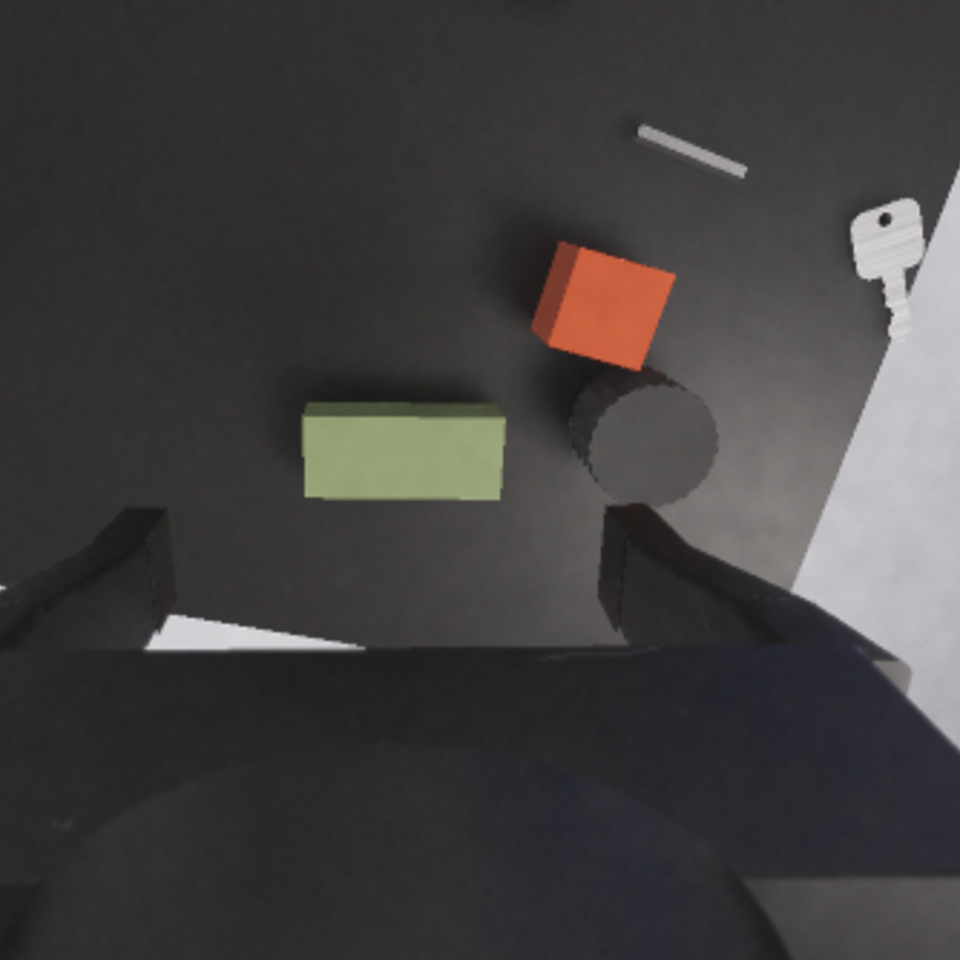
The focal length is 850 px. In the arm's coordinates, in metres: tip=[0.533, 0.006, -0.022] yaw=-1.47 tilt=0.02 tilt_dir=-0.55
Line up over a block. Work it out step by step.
Block: at (403, 449)
Where the gripper would land: (383, 451)
Error right in the image: about 0.006 m
Error up in the image: about 0.000 m
Image right, in the arm's axes = (cos(yaw), sin(yaw)) = (cos(-1.47), sin(-1.47)) = (0.101, -0.995)
Image up, in the arm's axes = (-sin(yaw), cos(yaw)) = (0.995, 0.101)
Move = error right * image right + error up * image up = 0.006 * (0.101, -0.995) + 0.000 * (0.995, 0.101) = (0.001, -0.006) m
Target = tip + move = (0.533, 0.006) + (0.001, -0.006) = (0.534, 0.000) m
Length of the move = sqrt(0.001^2 + (-0.006)^2) = 0.006 m
Lined up already (within 0.02 m)? 0.006 < 0.02, so yes
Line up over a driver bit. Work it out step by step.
Driver bit: at (691, 150)
Where the gripper would land: (383, 451)
Error right in the image: about 0.086 m
Error up in the image: about 0.081 m
Image right, in the arm's axes = (cos(yaw), sin(yaw)) = (cos(-1.47), sin(-1.47)) = (0.101, -0.995)
Image up, in the arm's axes = (-sin(yaw), cos(yaw)) = (0.995, 0.101)
Move = error right * image right + error up * image up = 0.086 * (0.101, -0.995) + 0.081 * (0.995, 0.101) = (0.089, -0.077) m
Target = tip + move = (0.533, 0.006) + (0.089, -0.077) = (0.622, -0.071) m
Length of the move = sqrt(0.089^2 + (-0.077)^2) = 0.118 m
Lined up already (within 0.02 m)? 0.118 >= 0.02, so no
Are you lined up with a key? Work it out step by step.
Key: at (886, 254)
Where the gripper would land: (383, 451)
Error right in the image: about 0.145 m
Error up in the image: about 0.053 m
Image right, in the arm's axes = (cos(yaw), sin(yaw)) = (cos(-1.47), sin(-1.47)) = (0.101, -0.995)
Image up, in the arm's axes = (-sin(yaw), cos(yaw)) = (0.995, 0.101)
Move = error right * image right + error up * image up = 0.145 * (0.101, -0.995) + 0.053 * (0.995, 0.101) = (0.067, -0.139) m
Target = tip + move = (0.533, 0.006) + (0.067, -0.139) = (0.600, -0.133) m
Length of the move = sqrt(0.067^2 + (-0.139)^2) = 0.154 m
Lined up (within 0.02 m)? 0.154 >= 0.02, so no
